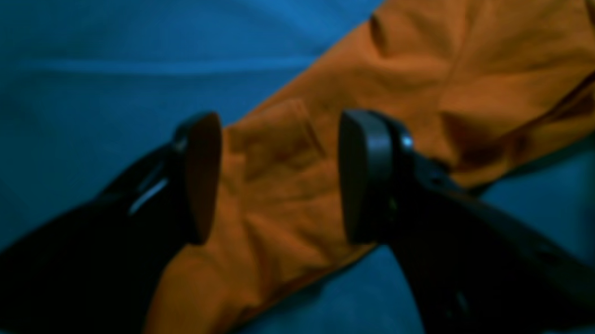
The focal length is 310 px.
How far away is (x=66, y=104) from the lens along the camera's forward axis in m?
0.229

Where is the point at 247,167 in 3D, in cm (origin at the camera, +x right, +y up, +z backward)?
(-3.1, 0.0, -19.3)

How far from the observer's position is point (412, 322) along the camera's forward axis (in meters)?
0.217

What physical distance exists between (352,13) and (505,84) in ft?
0.382

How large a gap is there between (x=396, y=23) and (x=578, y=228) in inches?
7.71

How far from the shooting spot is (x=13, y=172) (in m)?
0.226

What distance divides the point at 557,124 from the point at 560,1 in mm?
80

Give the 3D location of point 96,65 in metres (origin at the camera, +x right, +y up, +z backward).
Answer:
(-0.155, 0.078, -0.231)

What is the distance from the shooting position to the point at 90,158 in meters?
0.225

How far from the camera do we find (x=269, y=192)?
0.196m

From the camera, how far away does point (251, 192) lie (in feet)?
0.643

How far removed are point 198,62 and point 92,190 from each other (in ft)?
0.406

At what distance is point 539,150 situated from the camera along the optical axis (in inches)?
8.48

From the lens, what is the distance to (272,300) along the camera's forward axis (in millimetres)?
206

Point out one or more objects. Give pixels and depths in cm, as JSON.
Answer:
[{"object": "wrinkled t-shirt", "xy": [431, 69], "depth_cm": 20.8}]
